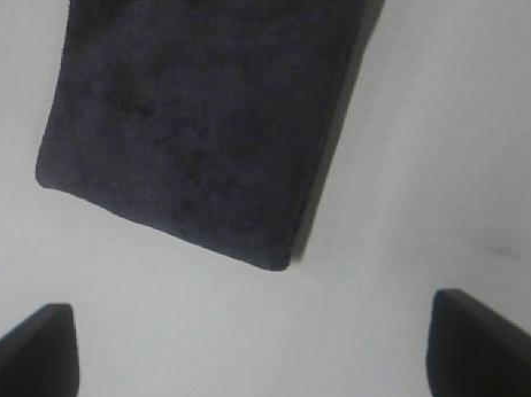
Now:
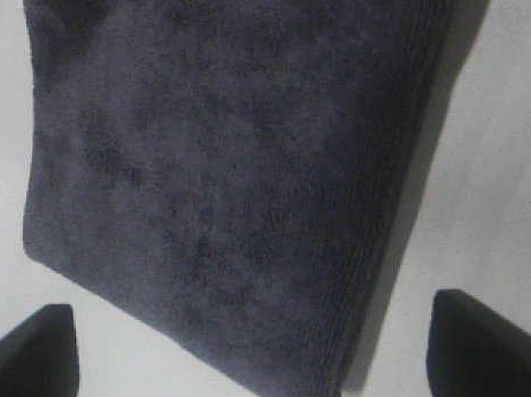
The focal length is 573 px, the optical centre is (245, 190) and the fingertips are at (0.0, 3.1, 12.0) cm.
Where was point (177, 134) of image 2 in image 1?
[184, 79]
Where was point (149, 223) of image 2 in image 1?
[155, 143]
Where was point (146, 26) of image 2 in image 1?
[168, 6]
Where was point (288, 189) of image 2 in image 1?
[265, 110]
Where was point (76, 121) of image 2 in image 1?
[100, 70]
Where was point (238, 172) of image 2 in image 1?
[229, 102]
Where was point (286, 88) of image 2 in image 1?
[267, 46]
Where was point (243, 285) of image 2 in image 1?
[229, 176]
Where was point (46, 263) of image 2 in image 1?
[57, 182]
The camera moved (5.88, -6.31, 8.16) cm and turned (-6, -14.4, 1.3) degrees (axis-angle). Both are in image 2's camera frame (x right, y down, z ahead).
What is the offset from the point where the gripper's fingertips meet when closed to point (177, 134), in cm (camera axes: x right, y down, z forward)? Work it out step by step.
Same point in image 1: (184, 79)
Lens distortion: small
With the camera's turn undone = (184, 79) rotated by (6, 14.4, -1.3) degrees = (326, 14)
Disparity in x = 326 - 177 = 149 px
Pixels from centre = 326 - 245 = 81 px
Depth = (focal length * move right - pixels from centre * move ahead) / disparity = (573 * 5.88 - 81 * 8.16) / 149 = (3369.24 - 660.96) / 149 = 2708.28 / 149 = 18.2 cm
Right of the camera = (x - centre x) * depth / focal length = (177 - 245) * 18.2 / 573 = -2.2 cm
Down from the camera = (y - centre y) * depth / focal length = (134 - 190) * 18.2 / 573 = -1.8 cm
Offset = (right, down, depth) - fingertips = (-2.2, -1.8, 18.2) - (0.0, 3.1, 12.0) = (-2.2, -4.9, 6.2) cm
Between the fingers? no
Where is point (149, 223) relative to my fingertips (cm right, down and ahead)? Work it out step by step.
Same point in image 1: (155, 143)
Lens distortion: small
With the camera's turn undone = (155, 143) rotated by (6, 14.4, -1.3) degrees = (298, 83)
Disparity in x = 298 - 149 = 149 px
Pixels from centre = 298 - 245 = 53 px
Depth = (focal length * move right - pixels from centre * move ahead) / disparity = (573 * 5.88 - 53 * 8.16) / 149 = (3369.24 - 432.48) / 149 = 2936.76 / 149 = 19.7 cm
Right of the camera = (x - centre x) * depth / focal length = (149 - 245) * 19.7 / 573 = -3.3 cm
Down from the camera = (y - centre y) * depth / focal length = (223 - 190) * 19.7 / 573 = 1.1 cm
Offset = (right, down, depth) - fingertips = (-3.3, 1.1, 19.7) - (0.0, 3.1, 12.0) = (-3.3, -2.0, 7.7) cm
Between the fingers? no
